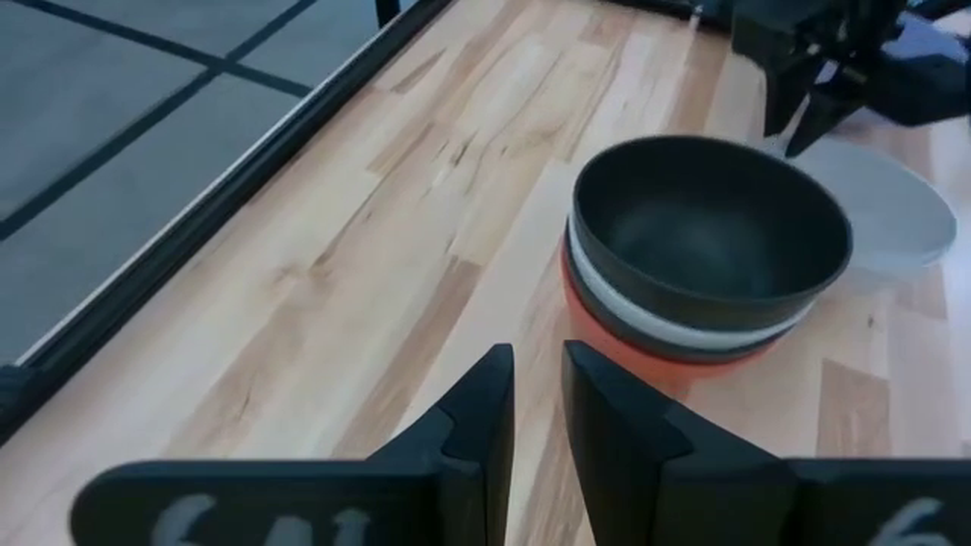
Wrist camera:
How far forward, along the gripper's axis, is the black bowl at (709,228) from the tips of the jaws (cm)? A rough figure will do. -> 23 cm
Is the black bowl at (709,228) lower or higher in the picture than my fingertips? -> Higher
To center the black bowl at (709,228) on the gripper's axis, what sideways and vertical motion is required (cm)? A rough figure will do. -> Right 14 cm / down 3 cm
